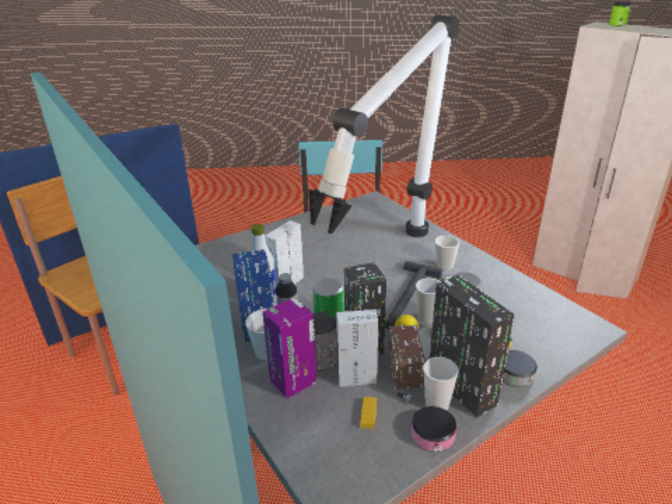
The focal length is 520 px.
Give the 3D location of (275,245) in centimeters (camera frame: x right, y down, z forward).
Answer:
(-15.3, -1.6, 134.1)

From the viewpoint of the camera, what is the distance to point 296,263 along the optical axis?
143.7cm

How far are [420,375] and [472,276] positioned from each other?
0.42 m

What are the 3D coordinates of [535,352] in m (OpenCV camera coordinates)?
(0.468, 0.235, 1.197)

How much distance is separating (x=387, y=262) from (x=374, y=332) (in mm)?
514

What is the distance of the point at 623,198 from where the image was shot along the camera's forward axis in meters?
2.56

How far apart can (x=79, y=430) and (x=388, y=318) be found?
1.57 m

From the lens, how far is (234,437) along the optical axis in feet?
1.96

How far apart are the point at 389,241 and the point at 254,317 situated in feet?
1.96

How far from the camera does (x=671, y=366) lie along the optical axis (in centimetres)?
237.4

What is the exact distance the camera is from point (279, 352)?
1048 mm

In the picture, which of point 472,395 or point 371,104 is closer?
point 472,395

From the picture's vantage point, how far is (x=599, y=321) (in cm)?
128.5

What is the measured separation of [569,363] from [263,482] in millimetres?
1266

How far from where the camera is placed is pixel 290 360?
1059 mm

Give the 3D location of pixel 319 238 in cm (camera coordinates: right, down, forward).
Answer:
(-5.0, -4.3, 167.7)

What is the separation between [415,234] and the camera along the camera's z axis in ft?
5.46

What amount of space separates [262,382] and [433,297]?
0.44 m

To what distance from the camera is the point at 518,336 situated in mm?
1245
